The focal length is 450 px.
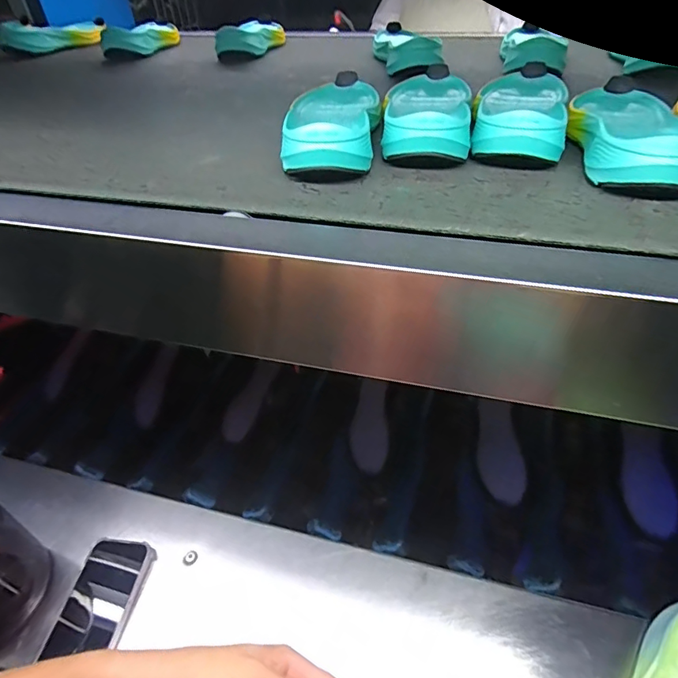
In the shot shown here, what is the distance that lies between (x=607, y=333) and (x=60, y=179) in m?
0.66

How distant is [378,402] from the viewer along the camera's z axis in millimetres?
726

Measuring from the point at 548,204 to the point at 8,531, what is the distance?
670mm

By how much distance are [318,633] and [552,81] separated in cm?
65.7

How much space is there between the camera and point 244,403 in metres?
0.74

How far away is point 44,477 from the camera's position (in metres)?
0.67

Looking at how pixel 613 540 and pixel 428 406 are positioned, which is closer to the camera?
pixel 613 540

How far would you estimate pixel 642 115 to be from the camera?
0.42m

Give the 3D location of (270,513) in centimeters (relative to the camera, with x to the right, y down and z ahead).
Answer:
(-9.7, 24.7, 63.7)

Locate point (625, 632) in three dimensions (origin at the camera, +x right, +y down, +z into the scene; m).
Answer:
(0.300, 0.307, 0.472)

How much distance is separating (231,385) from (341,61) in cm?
58.3

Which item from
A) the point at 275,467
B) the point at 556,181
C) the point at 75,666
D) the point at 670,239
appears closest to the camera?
the point at 75,666

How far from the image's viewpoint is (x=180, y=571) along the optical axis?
0.54m

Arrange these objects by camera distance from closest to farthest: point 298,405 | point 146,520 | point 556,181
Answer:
point 556,181, point 146,520, point 298,405

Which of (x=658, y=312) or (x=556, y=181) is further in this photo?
(x=658, y=312)

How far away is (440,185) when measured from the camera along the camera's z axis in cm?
35.1

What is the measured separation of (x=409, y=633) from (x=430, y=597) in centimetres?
4.3

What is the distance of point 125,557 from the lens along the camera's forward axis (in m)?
0.55

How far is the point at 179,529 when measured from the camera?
1.896 ft

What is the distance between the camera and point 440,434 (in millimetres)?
724

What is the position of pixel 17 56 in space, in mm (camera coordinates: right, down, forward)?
(-582, -510, 815)

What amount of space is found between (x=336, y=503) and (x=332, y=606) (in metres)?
0.20

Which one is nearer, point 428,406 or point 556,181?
point 556,181
